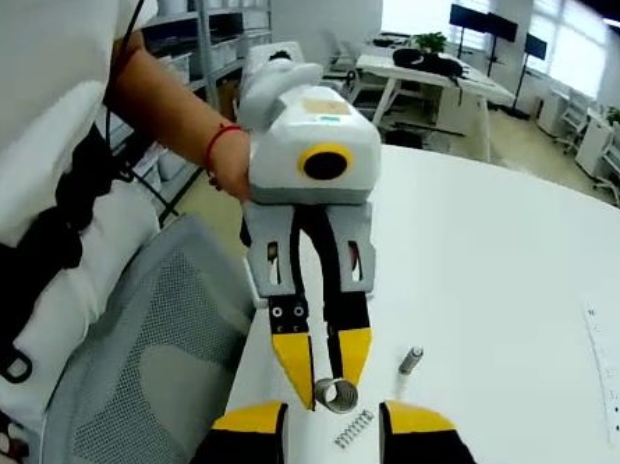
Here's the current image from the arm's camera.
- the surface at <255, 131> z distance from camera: 17 centimeters
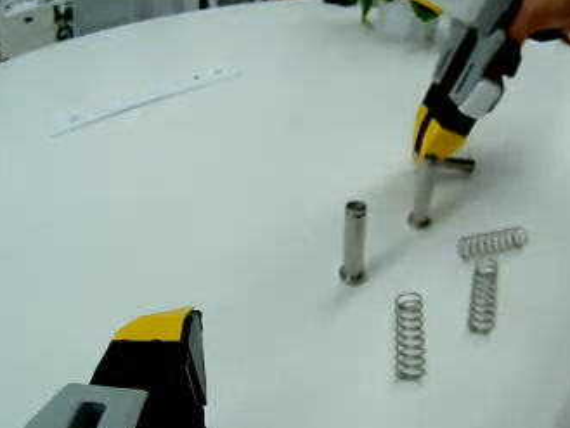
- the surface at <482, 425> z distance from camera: 15 centimeters
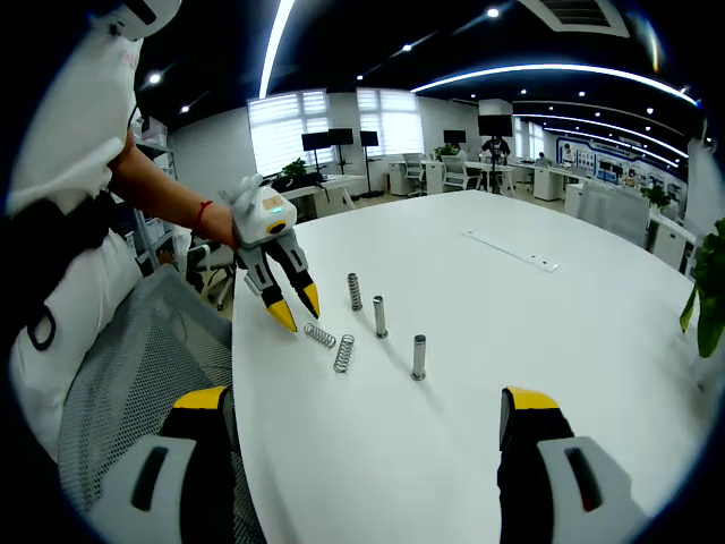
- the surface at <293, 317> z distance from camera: 37 centimeters
